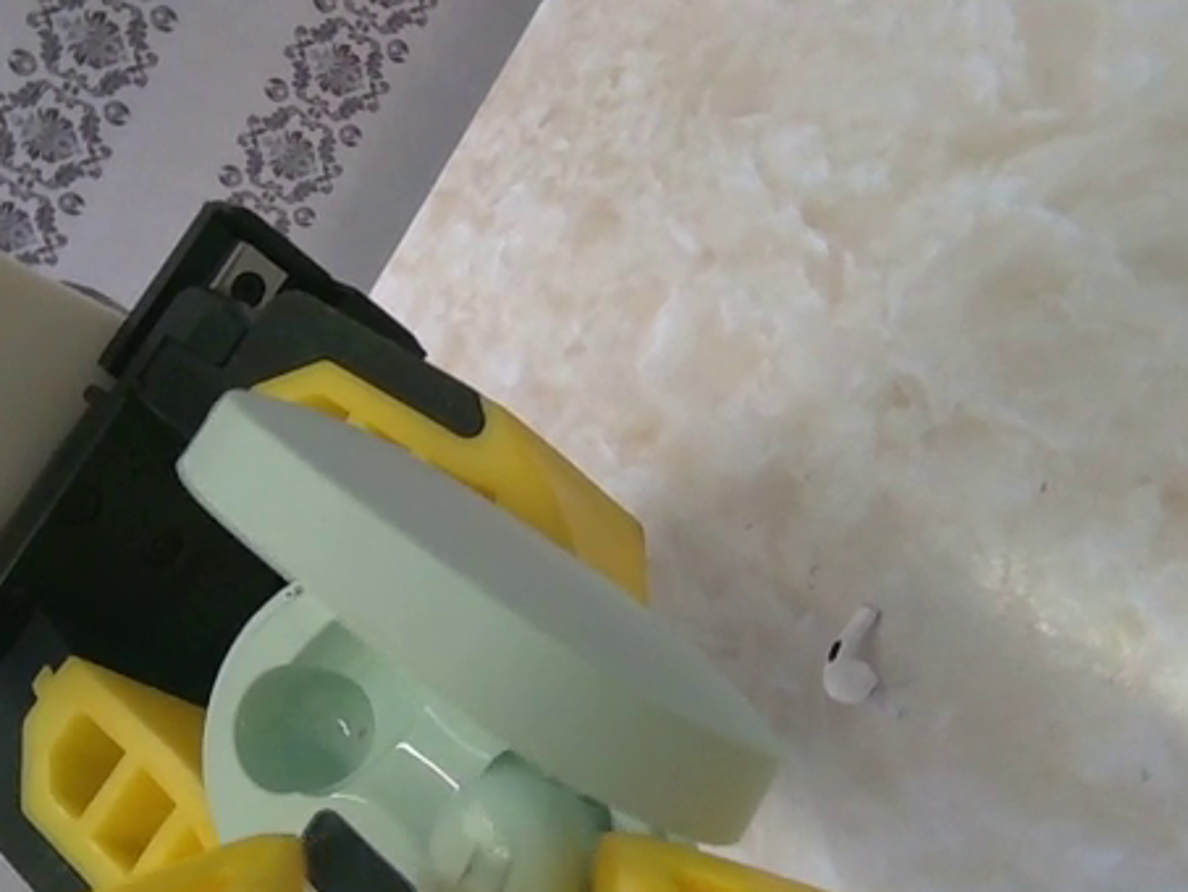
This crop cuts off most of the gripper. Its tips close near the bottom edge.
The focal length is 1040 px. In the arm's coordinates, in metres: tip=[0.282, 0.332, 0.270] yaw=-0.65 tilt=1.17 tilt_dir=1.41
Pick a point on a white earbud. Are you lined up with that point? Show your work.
White earbud: at (851, 680)
Where the gripper would land if lowered straight down: (471, 888)
Offset right in the picture ≈ -0.081 m, after correcting for the viewing angle (in raw pixels, the point is right of the landing spot)
Offset up in the picture ≈ 0.094 m
Picture right, in the arm's axes = (cos(yaw), sin(yaw)) = (cos(-0.65), sin(-0.65)) = (0.796, -0.605)
Picture up, in the arm's axes = (-sin(yaw), cos(yaw)) = (0.605, 0.796)
Move = offset right × picture right + offset up × picture up = -0.081 × (0.796, -0.605) + 0.094 × (0.605, 0.796) = (-0.008, 0.124) m
Goal = tip + move = (0.282, 0.332) + (-0.008, 0.124) = (0.274, 0.456) m
Distance to move = √((-0.008)² + 0.124²) = 0.124 m
Lined up (within 0.02 m)? 0.124 ≥ 0.02, so no
